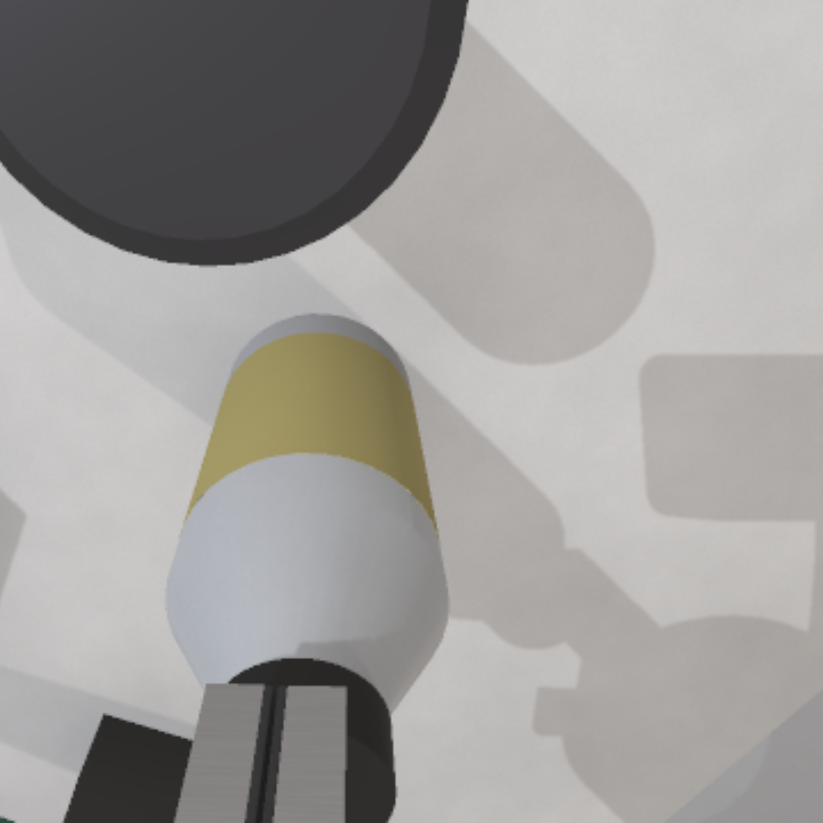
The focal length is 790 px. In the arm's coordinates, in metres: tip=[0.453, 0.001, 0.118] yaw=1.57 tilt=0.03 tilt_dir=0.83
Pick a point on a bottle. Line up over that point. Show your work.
Bottle: pixel (316, 538)
Where the gripper would land: (289, 592)
Error right in the picture ≈ 0.004 m
Error up in the picture ≈ 0.005 m
Picture right, in the arm's axes = (cos(yaw), sin(yaw)) = (cos(1.57), sin(1.57)) = (0.001, 1.000)
Picture up, in the arm's axes = (-sin(yaw), cos(yaw)) = (-1.000, 0.001)
Move = error right × picture right + error up × picture up = 0.004 × (0.001, 1.000) + 0.005 × (-1.000, 0.001) = (-0.005, 0.004) m
Goal = tip + move = (0.453, 0.001) + (-0.005, 0.004) = (0.448, 0.005) m
Distance to move = √((-0.005)² + 0.004²) = 0.006 m
Lined up already (within 0.02 m)? 0.006 < 0.02, so yes
